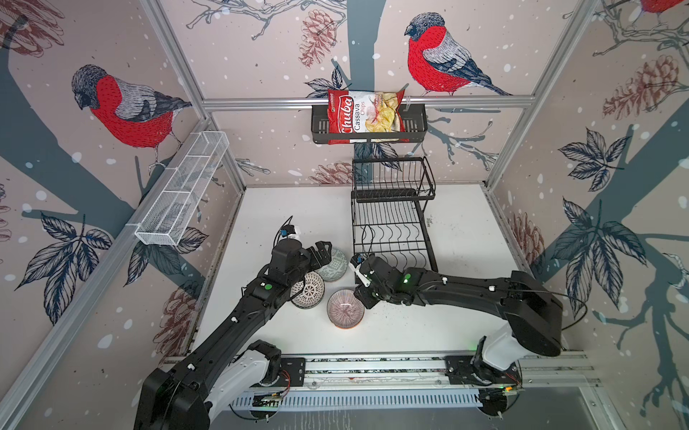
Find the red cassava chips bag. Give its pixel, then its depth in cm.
(349, 111), 88.3 cm
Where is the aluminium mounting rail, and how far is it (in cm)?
(574, 370), 76.0 cm
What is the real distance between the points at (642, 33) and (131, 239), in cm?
128.2
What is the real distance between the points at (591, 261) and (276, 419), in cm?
96.8
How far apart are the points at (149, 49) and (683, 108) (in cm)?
127.5
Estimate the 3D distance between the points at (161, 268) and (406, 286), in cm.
71.1
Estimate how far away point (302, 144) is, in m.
1.104
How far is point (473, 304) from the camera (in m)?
0.500
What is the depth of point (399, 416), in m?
0.693
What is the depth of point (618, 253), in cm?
66.3
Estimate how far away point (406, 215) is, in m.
1.085
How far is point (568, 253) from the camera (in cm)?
82.5
